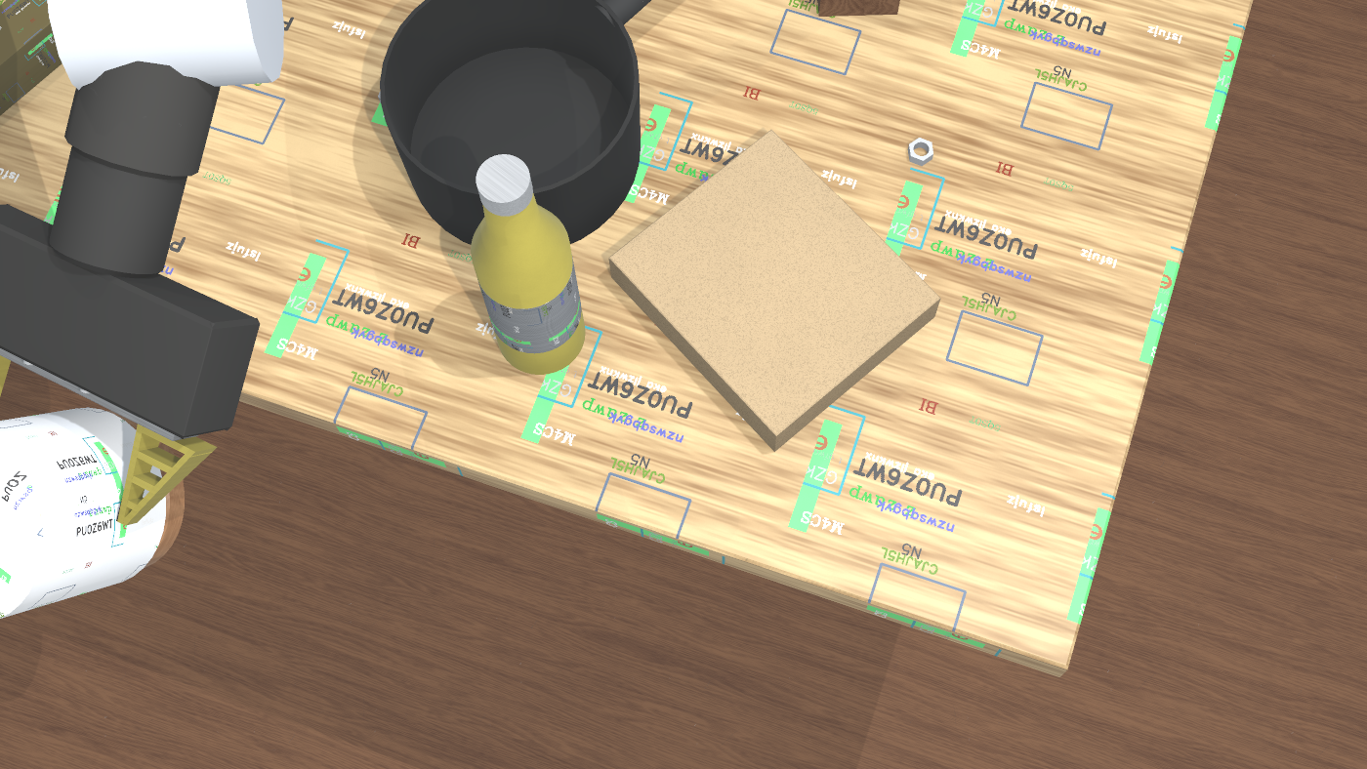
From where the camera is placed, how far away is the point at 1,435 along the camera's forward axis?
0.763m

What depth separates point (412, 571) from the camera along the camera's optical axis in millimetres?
1980

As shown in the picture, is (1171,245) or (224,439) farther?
(224,439)

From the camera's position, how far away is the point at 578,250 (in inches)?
47.23

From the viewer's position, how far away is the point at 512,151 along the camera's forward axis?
1.222m

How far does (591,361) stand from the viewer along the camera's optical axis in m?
1.171

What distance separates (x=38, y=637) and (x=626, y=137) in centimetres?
116.4

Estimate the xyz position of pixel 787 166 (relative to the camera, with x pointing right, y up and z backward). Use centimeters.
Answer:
(7.1, 14.8, -118.1)

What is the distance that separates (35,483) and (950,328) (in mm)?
631

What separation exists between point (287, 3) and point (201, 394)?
1.950 feet

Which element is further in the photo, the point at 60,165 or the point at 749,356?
the point at 60,165

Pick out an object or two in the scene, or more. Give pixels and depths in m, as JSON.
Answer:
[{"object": "jar", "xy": [73, 507], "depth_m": 0.769}, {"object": "bottle", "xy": [525, 271], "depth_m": 1.025}]

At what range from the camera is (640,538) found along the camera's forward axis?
1.990 m

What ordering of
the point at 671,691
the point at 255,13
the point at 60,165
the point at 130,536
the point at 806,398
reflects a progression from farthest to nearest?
1. the point at 671,691
2. the point at 60,165
3. the point at 806,398
4. the point at 130,536
5. the point at 255,13

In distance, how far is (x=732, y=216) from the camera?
3.834 ft

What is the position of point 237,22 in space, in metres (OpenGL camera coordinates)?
(-0.185, 0.151, -0.723)

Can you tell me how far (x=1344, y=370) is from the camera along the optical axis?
80.60 inches

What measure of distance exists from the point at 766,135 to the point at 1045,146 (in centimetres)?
20.0
